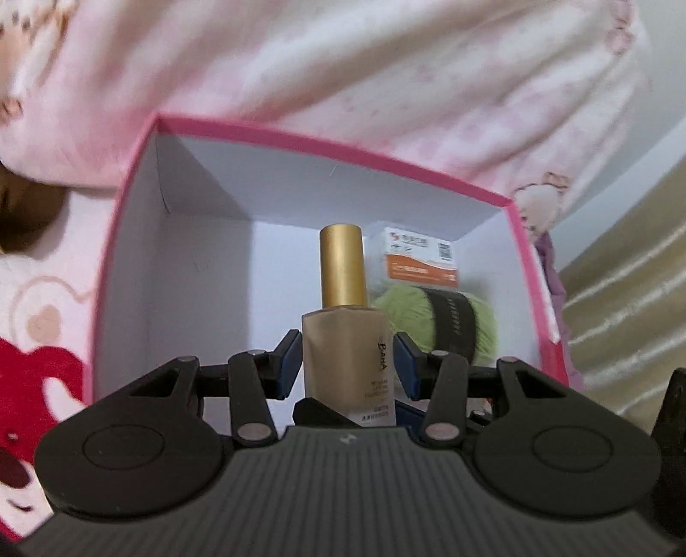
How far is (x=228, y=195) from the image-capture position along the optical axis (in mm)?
226

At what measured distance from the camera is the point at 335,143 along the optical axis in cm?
18.7

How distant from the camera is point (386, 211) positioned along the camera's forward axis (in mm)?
263

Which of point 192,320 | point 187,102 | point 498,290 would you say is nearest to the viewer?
point 187,102

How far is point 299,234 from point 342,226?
0.124 m

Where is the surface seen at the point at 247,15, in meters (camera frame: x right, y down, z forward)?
(-0.056, -0.143, 0.133)

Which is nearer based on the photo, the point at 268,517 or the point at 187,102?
the point at 268,517

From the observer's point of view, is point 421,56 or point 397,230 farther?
point 397,230

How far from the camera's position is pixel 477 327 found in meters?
0.230

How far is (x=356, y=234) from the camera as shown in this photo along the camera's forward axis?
16.2 cm

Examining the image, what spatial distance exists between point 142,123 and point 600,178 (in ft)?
3.020

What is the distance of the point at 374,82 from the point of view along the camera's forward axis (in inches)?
7.50

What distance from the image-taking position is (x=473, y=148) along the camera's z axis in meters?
0.236

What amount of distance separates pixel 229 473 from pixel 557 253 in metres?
1.009

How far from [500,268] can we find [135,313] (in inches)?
11.30

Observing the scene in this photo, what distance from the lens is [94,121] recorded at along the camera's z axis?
13.6cm

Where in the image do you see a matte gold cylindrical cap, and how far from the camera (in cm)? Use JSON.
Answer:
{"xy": [343, 266], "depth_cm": 15.6}

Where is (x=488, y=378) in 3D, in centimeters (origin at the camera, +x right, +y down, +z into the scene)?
(4.4, 3.4, 8.8)
